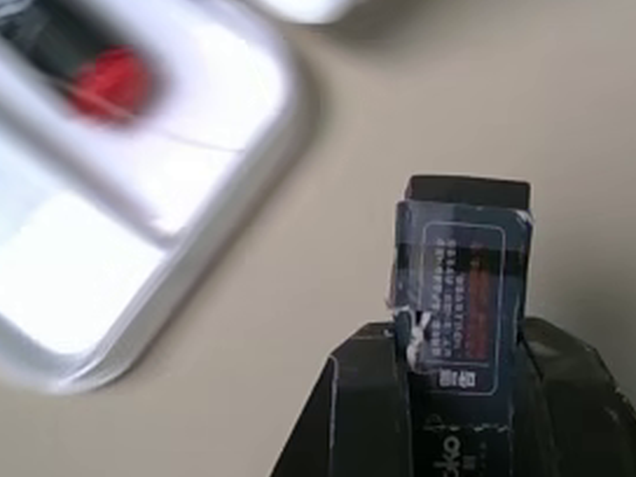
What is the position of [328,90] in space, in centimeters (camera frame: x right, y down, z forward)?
(0.2, -3.1, 19.9)

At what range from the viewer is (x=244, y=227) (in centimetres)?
19.4

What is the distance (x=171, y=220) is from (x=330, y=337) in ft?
0.134

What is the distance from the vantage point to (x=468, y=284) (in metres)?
0.108

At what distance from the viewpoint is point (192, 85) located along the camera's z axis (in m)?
0.199

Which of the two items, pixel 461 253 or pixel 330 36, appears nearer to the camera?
pixel 461 253

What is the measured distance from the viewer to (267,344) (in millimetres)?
190

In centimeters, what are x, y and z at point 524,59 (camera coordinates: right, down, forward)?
(4.4, -3.8, 19.6)

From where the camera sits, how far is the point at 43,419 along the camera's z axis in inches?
7.55

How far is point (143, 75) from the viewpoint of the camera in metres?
0.194

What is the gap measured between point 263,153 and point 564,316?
71mm

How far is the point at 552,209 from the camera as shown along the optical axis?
0.190 meters

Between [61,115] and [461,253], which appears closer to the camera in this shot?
[461,253]

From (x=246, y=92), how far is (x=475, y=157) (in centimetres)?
5.0

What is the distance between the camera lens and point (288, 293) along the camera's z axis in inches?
7.55

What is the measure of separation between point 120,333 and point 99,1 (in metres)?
0.071

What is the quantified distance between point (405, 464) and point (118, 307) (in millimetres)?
116

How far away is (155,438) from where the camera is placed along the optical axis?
18.9cm

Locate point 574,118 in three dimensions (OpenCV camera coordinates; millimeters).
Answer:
(54, -25, 192)
